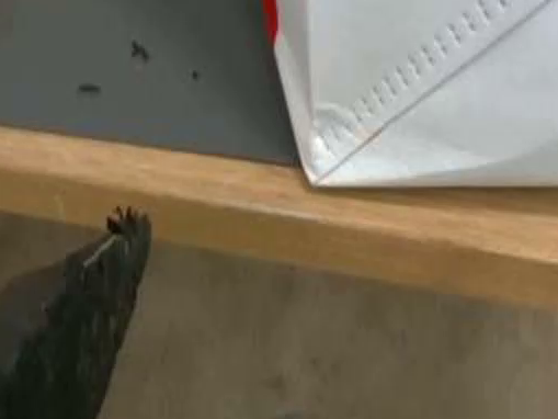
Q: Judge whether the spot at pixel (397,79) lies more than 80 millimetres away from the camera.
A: yes
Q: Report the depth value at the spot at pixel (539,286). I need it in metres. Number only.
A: 0.187
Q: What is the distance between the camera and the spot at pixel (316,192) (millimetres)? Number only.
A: 206
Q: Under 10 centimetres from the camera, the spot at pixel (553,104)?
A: no
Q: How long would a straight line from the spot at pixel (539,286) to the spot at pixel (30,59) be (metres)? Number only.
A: 0.246
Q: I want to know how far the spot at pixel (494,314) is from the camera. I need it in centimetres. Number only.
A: 102.6
